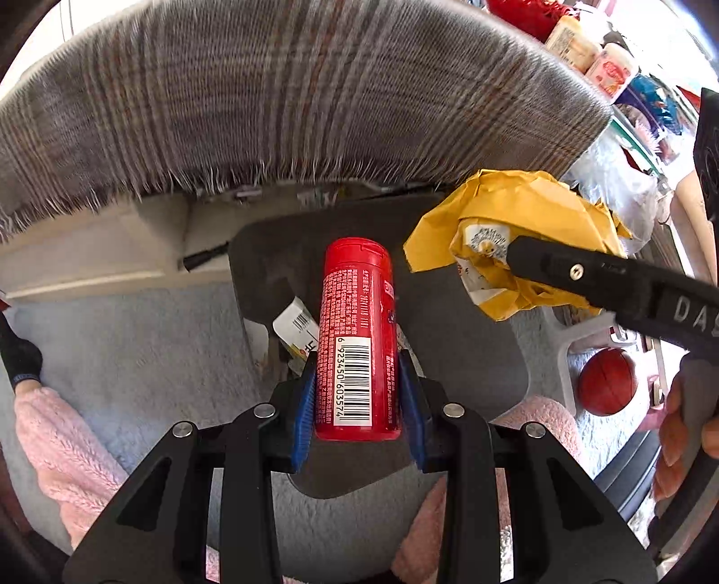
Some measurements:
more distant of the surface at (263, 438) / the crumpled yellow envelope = crumpled yellow envelope
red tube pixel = (357, 333)
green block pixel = Green block not found.
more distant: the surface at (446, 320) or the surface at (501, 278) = surface at (446, 320)
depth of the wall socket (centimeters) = Wall socket not visible.
